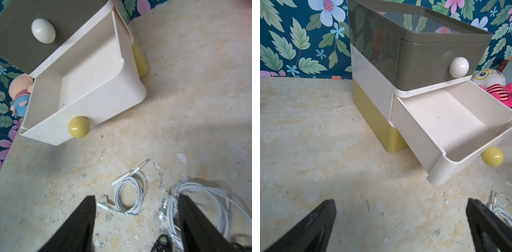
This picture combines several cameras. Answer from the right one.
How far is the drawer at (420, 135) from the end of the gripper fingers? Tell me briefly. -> Roughly 101 mm.
